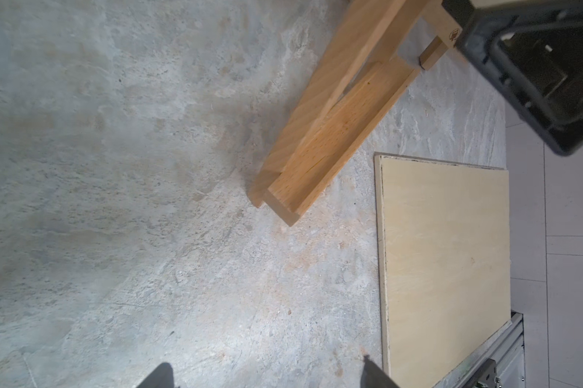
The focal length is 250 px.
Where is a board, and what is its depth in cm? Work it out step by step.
Position in the image: (442, 203)
Endpoints: (441, 162), (447, 373)
Apparent span = √((447 − 441)² + (373 − 162)²) = 211 px
Actual span ≈ 29.8 cm
Distance from the camera = focal length × actual span / apparent span = 250 × 29.8 / 211 = 35.3 cm
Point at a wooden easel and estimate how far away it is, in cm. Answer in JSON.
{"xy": [351, 50], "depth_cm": 12.2}
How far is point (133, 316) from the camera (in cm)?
15.2
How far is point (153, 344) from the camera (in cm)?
15.8
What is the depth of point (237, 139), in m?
0.187
